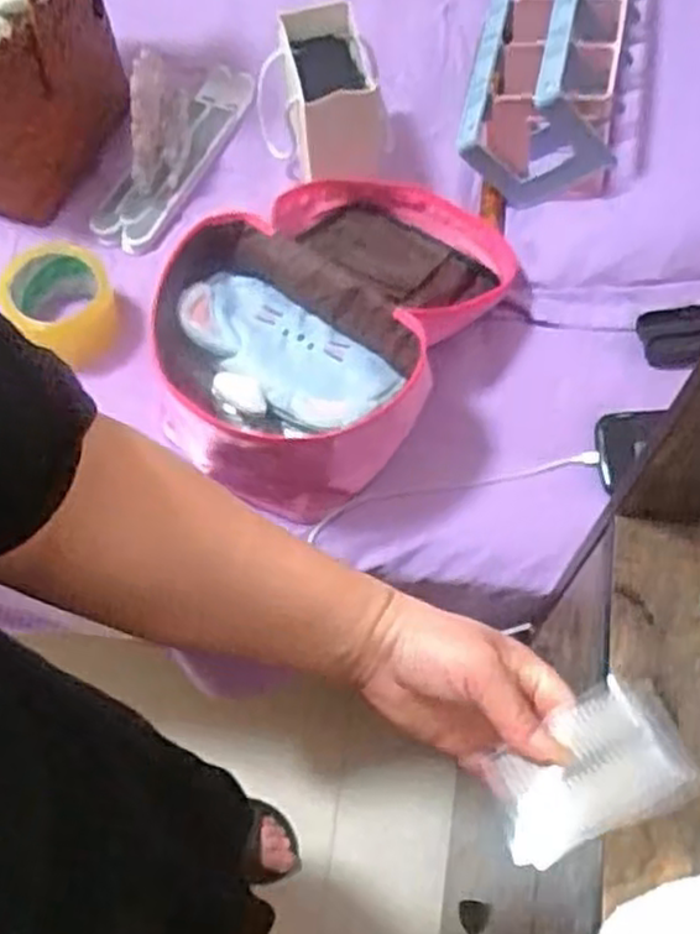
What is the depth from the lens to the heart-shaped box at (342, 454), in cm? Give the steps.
Opposite edges: (424, 187), (216, 480)
True span across the view ≈ 32.3 cm
Span in the image = sqrt((424 - 216)^2 + (480 - 187)^2) = 359 px
Focal length ≈ 880 px
Distance = focal length * true span / span in the image = 880 * 32.3 / 359 = 79.2 cm
